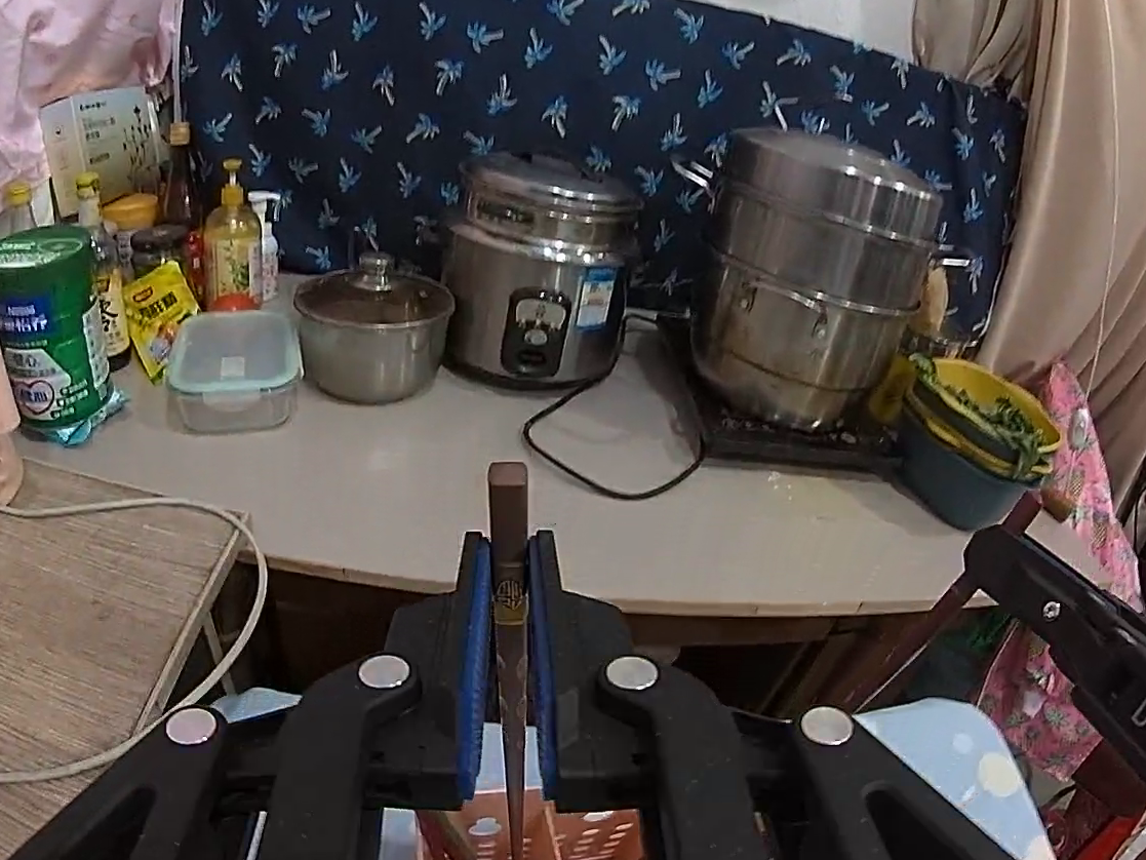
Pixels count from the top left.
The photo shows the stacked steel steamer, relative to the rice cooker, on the right.
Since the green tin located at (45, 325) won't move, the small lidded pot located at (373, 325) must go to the left in the image to meet it.
